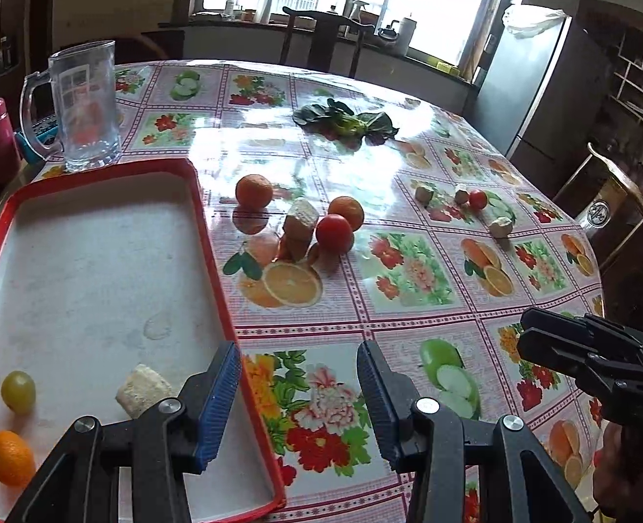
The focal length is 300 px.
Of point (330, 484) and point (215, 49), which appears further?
point (215, 49)

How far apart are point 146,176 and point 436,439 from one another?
310mm

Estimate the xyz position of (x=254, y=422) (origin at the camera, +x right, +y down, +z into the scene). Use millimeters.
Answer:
(-34, 85, 140)

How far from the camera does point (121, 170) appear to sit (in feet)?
0.79

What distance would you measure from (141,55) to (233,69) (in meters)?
1.30

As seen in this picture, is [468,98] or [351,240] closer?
[351,240]

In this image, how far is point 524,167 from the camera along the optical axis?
4.331 feet

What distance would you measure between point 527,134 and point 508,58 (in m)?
0.55

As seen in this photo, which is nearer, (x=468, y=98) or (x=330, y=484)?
(x=330, y=484)

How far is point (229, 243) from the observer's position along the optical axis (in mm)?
247

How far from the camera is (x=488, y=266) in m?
0.33

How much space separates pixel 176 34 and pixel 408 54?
1340mm

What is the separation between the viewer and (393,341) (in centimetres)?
22.3

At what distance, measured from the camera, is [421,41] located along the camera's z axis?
56.64 inches

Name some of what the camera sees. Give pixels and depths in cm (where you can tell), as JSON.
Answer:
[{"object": "brown chunk", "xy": [301, 224], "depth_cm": 25.3}, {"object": "red-rimmed white tray", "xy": [205, 248], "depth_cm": 21.8}, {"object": "tomato", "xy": [333, 231], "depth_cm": 25.6}, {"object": "yellow-green fruit", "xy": [18, 391]}, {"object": "pale chunk", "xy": [141, 391], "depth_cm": 12.0}, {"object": "glass mug", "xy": [82, 105]}]

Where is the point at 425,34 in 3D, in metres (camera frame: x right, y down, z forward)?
(0.678, -1.413, 1.406)

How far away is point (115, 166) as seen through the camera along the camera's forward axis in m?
0.23

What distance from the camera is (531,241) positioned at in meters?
0.39
